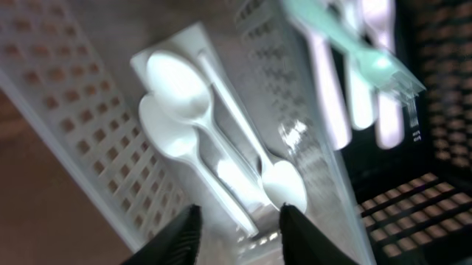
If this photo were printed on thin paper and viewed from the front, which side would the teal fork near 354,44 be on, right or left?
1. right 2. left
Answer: 1
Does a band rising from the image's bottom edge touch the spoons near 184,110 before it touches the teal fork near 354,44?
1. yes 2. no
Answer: 1
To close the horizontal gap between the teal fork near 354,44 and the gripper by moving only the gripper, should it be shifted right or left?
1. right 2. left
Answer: 1
